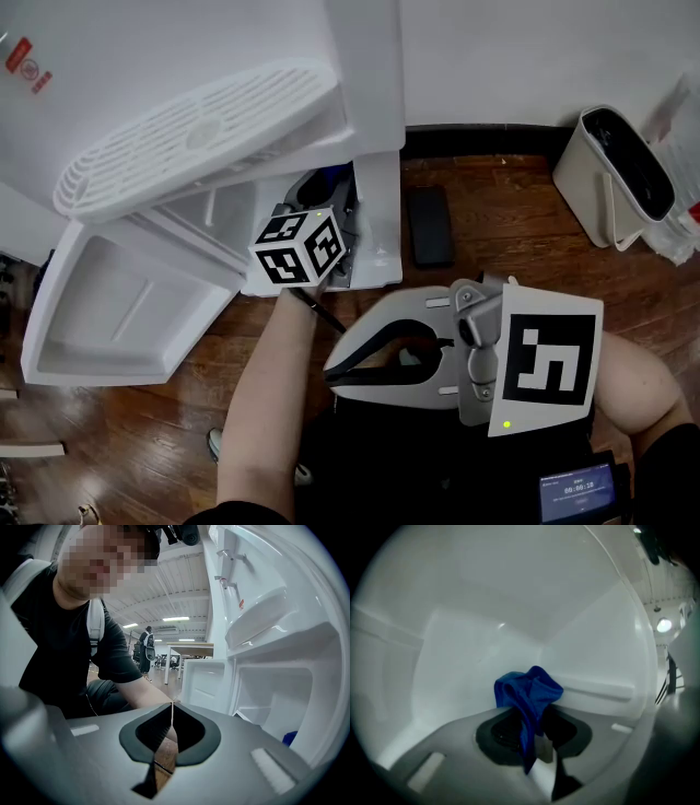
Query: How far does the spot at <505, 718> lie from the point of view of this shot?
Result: I'd say 7.3 centimetres.
